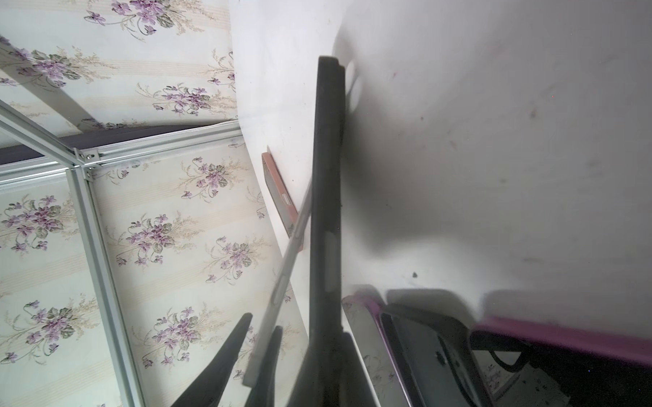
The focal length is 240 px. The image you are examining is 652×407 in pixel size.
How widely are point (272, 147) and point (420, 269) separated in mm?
297

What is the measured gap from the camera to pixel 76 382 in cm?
51.9

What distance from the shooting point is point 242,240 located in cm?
67.6

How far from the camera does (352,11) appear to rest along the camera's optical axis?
0.118 meters

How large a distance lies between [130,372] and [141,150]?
475mm

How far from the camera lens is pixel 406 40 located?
0.094m

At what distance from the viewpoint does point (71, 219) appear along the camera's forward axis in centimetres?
57.0

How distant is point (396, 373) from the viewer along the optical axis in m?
0.158

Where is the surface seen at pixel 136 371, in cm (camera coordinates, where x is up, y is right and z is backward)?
(-35.2, -42.6, -54.5)

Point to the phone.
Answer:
(289, 253)

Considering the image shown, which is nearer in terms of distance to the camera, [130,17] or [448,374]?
[448,374]

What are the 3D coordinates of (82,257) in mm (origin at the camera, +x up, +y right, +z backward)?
(-117, -563, -563)

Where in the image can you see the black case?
(326,159)

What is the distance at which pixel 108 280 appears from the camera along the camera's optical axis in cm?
54.3

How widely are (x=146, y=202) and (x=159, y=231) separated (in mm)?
78

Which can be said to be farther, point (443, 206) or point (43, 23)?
point (43, 23)

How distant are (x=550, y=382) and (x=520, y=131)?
0.068 metres

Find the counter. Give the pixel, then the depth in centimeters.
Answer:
(502, 141), 7.3 centimeters

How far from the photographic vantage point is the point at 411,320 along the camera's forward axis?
0.122 m

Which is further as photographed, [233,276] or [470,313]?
[233,276]
